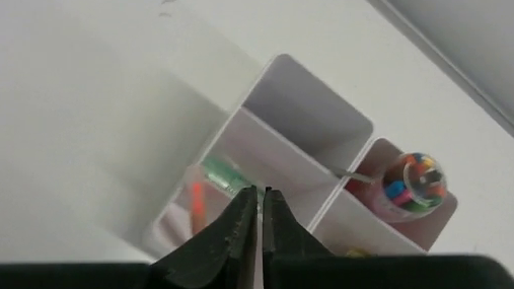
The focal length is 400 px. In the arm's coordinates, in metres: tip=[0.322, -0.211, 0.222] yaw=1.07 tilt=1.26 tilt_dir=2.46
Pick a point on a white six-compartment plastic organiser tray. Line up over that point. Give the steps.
White six-compartment plastic organiser tray: at (292, 129)
Spot straight below the gripper: (137, 250)
Gap right in the image ≈ 0.108 m
Gap up in the image ≈ 0.104 m
Image right, in the arm's axes = (cos(yaw), sin(yaw)) = (cos(1.07), sin(1.07)) = (0.480, 0.877)
Image up, in the arm's axes = (-sin(yaw), cos(yaw)) = (-0.877, 0.480)
Move = gap right × image right + gap up × image up = 0.108 × (0.480, 0.877) + 0.104 × (-0.877, 0.480) = (-0.039, 0.145) m
Goal = tip + move = (0.322, -0.211) + (-0.039, 0.145) = (0.283, -0.066) m
Length of the move = √((-0.039)² + 0.145²) = 0.150 m
Already lined up (within 0.02 m)? 0.150 ≥ 0.02, so no
